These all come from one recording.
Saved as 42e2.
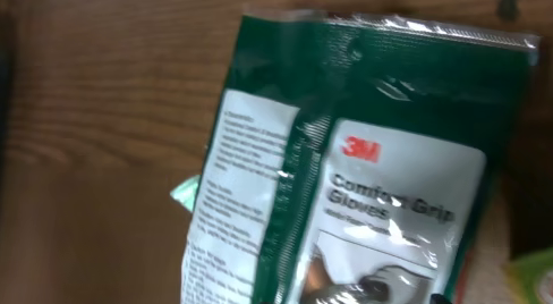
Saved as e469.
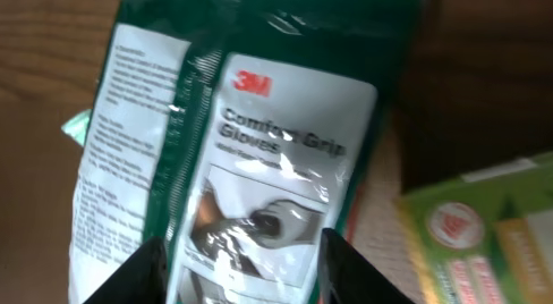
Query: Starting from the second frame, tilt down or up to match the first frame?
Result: Up
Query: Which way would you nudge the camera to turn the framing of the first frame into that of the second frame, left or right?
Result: Right
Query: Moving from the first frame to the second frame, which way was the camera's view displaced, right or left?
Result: Right
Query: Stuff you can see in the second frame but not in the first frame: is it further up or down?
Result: Down
